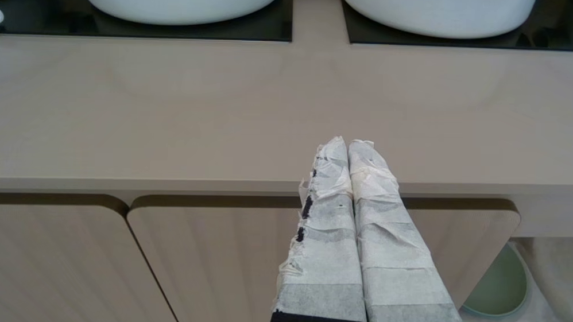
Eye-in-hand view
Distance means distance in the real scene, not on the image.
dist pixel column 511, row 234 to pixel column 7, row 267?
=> 0.574 meters
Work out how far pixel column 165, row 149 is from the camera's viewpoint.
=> Looks like 0.381 meters.
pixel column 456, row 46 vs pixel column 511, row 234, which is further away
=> I'd go with pixel column 456, row 46.
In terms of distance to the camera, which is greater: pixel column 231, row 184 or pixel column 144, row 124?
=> Farther: pixel column 144, row 124
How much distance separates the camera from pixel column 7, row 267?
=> Approximately 0.455 meters.
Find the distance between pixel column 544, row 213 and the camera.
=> Its depth is about 0.380 meters.
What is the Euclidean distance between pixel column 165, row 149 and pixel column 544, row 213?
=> That's roughly 0.401 meters.
